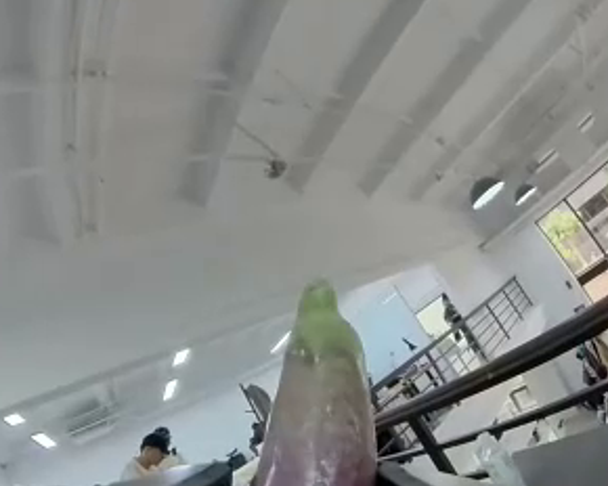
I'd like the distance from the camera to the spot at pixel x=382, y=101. Maybe 371.2 cm.
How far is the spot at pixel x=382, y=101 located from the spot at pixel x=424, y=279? 343.4 cm or so.
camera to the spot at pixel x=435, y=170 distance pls 524.9 cm or so.
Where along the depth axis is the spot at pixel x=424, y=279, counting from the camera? 580.8 cm, roughly.
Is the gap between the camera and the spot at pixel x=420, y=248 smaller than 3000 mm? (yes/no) No.
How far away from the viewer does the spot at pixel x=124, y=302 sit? It's about 226.2 cm away.
